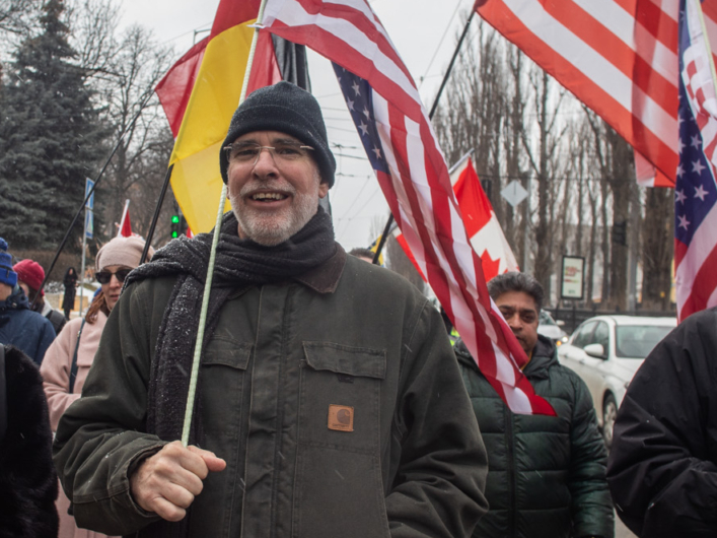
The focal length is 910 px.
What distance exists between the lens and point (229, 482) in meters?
1.91

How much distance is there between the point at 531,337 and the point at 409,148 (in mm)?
1208

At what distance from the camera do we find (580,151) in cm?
3287

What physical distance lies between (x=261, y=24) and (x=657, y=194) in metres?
21.5

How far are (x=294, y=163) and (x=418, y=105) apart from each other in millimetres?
997

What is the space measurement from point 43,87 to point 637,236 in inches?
744

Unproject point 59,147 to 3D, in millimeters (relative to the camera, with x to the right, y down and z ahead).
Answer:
(-9697, -3924, 28719)

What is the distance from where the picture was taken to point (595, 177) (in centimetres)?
2891

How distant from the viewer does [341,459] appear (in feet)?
6.37

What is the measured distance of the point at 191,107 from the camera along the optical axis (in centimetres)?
262

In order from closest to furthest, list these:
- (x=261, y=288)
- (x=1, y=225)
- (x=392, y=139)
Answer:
(x=261, y=288) < (x=392, y=139) < (x=1, y=225)

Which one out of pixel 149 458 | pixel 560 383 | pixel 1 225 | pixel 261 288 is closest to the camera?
pixel 149 458

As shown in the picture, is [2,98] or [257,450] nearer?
[257,450]

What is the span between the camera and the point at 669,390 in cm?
250

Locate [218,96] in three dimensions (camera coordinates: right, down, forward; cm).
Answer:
(-43, -52, 272)

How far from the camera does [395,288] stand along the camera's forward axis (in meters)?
2.19

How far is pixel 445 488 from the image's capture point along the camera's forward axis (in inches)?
80.2

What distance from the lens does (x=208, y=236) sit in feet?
7.40

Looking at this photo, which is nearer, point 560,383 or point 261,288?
point 261,288

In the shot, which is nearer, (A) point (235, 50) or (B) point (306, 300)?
(B) point (306, 300)

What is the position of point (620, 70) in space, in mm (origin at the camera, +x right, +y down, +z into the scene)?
(1056, -808, 3756)

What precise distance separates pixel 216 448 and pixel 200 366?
18 cm

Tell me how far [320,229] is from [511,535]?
173 centimetres
